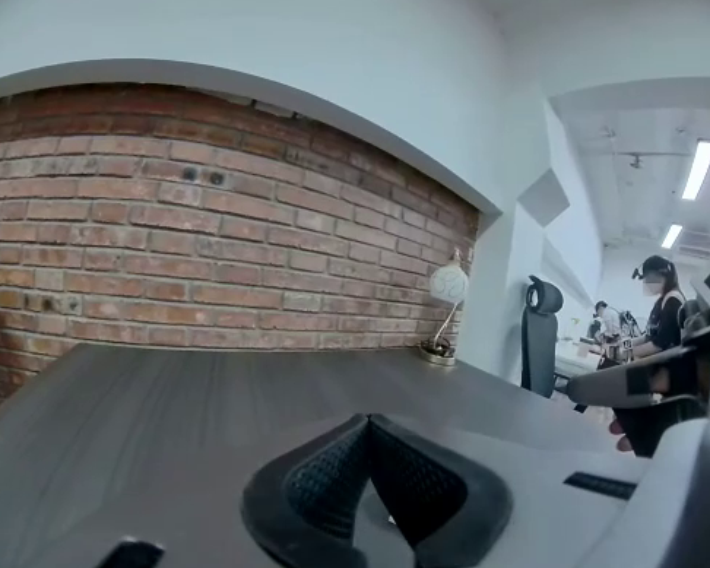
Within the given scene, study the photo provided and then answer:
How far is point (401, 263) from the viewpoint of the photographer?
777mm

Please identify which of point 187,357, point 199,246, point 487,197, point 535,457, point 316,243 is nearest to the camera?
point 535,457

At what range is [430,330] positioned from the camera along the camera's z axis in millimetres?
888

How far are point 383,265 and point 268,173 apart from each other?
0.445 meters

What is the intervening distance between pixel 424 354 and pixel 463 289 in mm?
263

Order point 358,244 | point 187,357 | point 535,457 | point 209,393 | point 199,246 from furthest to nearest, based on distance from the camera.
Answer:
1. point 358,244
2. point 199,246
3. point 187,357
4. point 209,393
5. point 535,457

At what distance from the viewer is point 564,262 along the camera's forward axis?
4.885ft

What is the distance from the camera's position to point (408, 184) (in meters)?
0.755

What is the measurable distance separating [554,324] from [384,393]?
3.485 feet

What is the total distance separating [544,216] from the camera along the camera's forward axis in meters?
0.900

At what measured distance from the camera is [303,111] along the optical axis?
19.84 inches

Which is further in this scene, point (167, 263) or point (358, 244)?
point (358, 244)

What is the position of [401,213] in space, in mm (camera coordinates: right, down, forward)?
(158, -248, 754)

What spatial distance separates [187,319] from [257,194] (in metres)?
0.362

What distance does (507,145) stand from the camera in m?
0.829

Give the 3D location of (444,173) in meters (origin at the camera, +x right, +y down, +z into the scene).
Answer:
(0.298, -0.384, 0.686)

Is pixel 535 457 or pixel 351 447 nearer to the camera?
pixel 351 447

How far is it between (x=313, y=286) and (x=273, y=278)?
114 millimetres

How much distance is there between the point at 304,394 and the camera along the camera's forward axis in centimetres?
39.6

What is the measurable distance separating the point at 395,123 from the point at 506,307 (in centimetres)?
81.8

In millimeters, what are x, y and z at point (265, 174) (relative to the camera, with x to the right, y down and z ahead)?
(-235, -291, 541)

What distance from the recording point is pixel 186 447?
19.9cm

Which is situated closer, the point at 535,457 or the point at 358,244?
the point at 535,457
